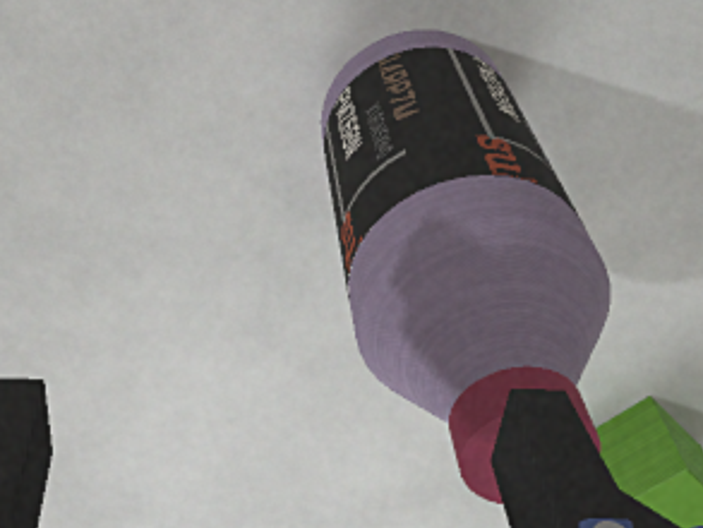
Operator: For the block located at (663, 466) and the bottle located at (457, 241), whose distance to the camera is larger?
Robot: block
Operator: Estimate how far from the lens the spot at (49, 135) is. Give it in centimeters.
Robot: 33.4
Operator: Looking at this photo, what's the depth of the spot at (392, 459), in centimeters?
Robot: 44.3
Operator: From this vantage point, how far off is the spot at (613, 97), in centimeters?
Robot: 35.1
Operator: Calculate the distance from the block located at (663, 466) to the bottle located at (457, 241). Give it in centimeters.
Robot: 21.9
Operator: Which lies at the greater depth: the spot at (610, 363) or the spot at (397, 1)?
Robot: spot at (610, 363)
